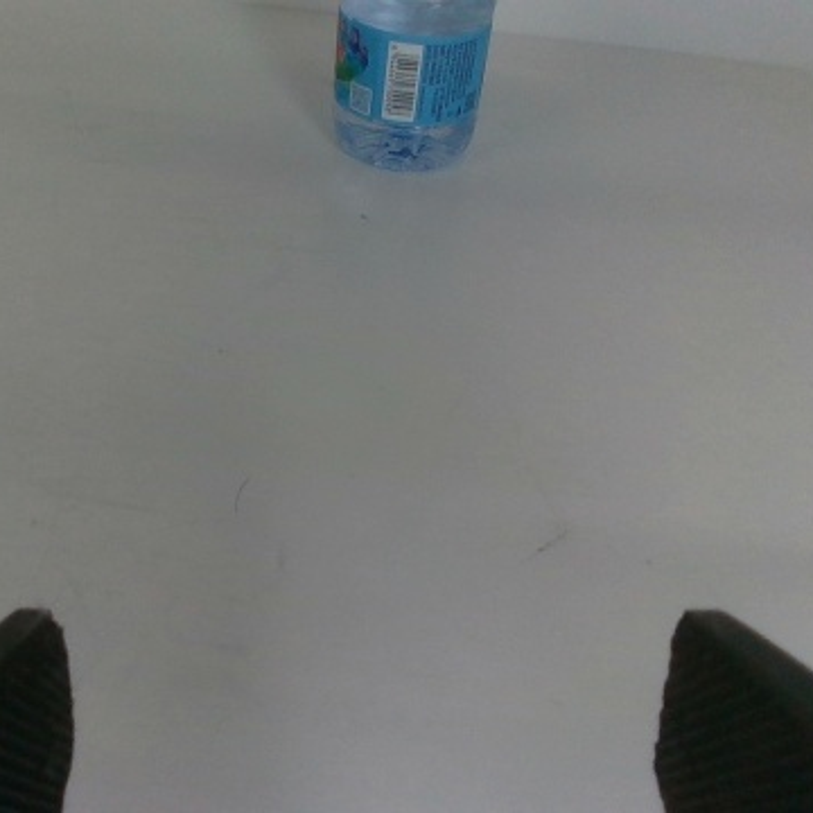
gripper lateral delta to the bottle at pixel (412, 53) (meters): 0.032 to the right
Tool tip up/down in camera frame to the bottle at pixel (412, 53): up
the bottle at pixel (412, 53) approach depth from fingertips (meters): 0.360
